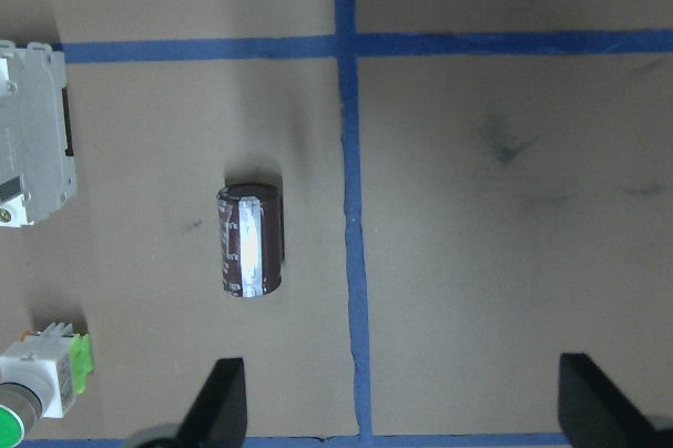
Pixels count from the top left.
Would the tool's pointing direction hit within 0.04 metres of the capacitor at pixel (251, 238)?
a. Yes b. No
b.
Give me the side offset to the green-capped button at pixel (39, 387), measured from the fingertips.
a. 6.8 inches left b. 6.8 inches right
a.
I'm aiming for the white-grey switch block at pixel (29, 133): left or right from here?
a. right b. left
b.
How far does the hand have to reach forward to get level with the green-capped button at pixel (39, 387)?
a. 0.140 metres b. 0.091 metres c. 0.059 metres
b.
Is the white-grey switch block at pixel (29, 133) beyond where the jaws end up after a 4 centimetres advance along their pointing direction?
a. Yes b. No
a.
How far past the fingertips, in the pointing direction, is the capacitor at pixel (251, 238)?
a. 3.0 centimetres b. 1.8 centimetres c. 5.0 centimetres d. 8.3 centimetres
d.
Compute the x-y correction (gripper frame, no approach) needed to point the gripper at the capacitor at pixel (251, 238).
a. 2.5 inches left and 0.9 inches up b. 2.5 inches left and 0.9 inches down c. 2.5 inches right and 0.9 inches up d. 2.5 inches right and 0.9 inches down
a.
